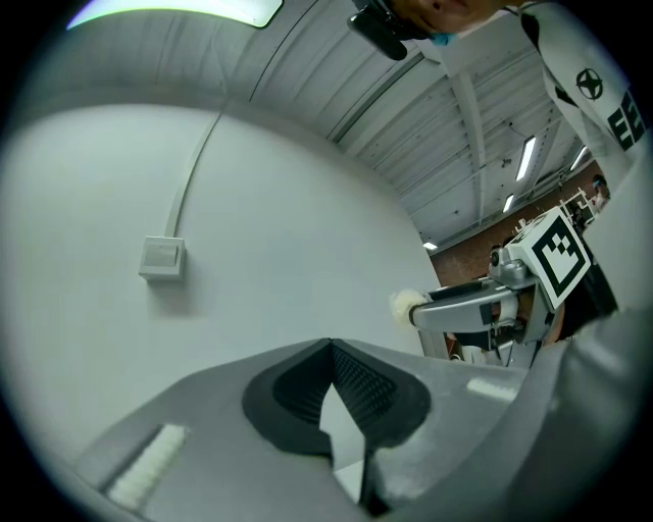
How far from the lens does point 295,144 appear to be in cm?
76.1

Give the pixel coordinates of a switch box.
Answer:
(161,257)

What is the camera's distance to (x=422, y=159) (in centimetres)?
155.0

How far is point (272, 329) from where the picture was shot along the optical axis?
0.341m

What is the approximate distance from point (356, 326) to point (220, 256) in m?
0.462

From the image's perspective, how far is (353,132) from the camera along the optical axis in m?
1.075

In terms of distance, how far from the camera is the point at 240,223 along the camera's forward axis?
39.1 centimetres

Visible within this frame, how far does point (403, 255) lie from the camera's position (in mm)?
1039

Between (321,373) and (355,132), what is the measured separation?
1.553 meters

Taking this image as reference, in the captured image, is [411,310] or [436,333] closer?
[411,310]

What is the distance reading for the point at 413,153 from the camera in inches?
57.24

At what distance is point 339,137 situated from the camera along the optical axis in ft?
3.799

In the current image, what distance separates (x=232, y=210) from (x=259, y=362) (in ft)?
1.491

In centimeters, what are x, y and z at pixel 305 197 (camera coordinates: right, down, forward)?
(-9.9, -28.2, 61.5)

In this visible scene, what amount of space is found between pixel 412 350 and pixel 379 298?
352 mm

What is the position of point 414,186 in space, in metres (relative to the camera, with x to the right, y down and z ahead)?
(1.285, -1.177, 2.003)

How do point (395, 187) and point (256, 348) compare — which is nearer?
point (256, 348)

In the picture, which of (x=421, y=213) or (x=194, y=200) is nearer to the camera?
(x=194, y=200)
